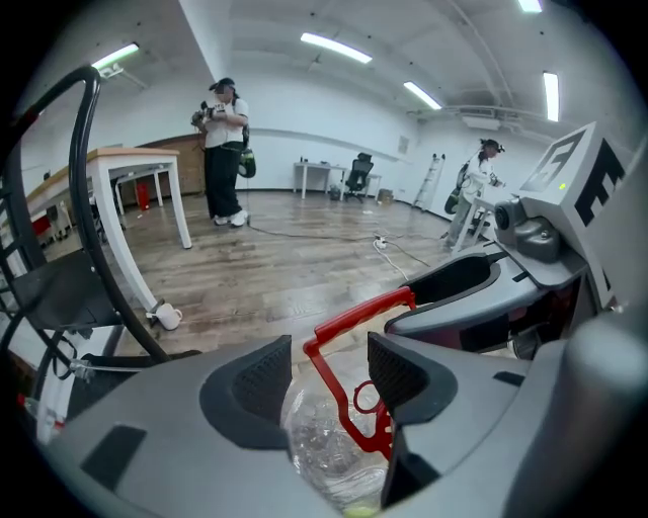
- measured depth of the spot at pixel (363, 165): 3.1 m
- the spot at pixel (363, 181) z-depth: 3.4 m
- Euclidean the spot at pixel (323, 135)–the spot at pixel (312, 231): 3.3 m
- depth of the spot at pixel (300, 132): 3.1 m
